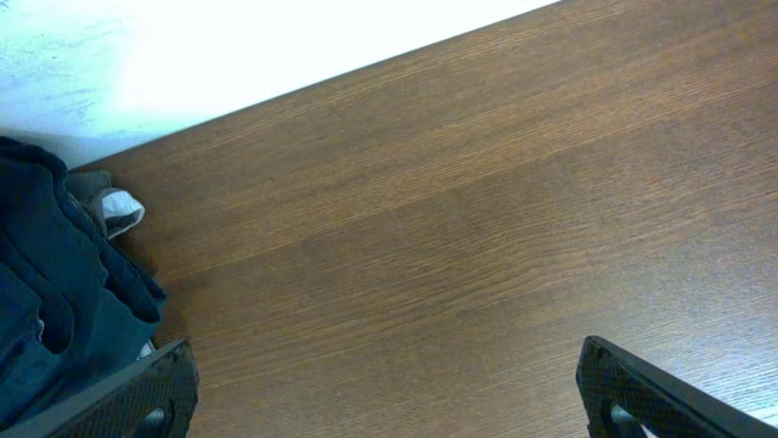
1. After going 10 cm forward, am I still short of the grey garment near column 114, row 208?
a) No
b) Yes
b
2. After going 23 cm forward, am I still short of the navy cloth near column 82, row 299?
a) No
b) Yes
a
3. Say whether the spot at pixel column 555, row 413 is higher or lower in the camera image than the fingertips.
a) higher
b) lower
b
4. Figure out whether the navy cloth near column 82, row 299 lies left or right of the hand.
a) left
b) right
a
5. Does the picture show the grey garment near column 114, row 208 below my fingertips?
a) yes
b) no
b
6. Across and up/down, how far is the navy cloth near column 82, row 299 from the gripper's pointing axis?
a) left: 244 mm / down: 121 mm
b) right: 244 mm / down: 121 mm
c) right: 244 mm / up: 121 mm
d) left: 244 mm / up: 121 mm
a
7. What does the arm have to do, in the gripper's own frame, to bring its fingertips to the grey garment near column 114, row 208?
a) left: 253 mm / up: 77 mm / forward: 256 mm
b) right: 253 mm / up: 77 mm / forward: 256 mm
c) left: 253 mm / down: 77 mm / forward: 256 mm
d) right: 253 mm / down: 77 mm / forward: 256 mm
c
